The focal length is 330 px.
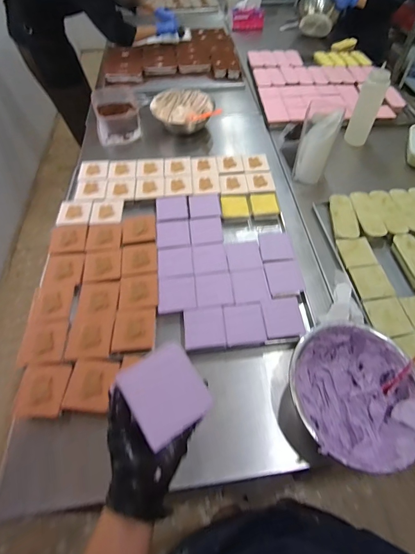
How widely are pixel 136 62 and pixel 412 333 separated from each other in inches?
55.15

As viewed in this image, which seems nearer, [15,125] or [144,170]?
[144,170]

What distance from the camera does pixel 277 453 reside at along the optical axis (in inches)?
24.91

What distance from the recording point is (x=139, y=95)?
1182 millimetres

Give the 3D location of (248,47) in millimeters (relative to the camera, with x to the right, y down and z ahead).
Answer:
(216, -1226, 1546)

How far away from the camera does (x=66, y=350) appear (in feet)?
2.268

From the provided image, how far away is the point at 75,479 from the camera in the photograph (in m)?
0.649

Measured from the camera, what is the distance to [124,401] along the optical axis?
0.408 m

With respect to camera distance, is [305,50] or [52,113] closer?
[305,50]

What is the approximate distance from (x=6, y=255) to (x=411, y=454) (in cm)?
169.4

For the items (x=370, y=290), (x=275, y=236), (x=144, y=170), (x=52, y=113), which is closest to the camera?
(x=370, y=290)

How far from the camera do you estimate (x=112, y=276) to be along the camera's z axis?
30.57 inches

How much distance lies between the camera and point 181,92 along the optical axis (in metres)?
1.107

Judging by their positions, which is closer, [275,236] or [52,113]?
[275,236]

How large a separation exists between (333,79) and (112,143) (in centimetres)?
92.8

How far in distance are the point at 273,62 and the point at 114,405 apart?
4.657 ft

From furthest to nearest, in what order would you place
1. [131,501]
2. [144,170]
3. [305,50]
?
1. [305,50]
2. [144,170]
3. [131,501]

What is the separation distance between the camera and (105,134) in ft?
3.521

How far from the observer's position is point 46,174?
1949 mm

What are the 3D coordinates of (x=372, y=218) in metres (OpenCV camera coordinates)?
(0.445, -0.164, 0.851)

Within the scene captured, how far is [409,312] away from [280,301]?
0.277 m

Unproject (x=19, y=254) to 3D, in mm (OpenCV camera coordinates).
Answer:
(-901, -134, 1650)

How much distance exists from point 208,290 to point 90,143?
0.744 m
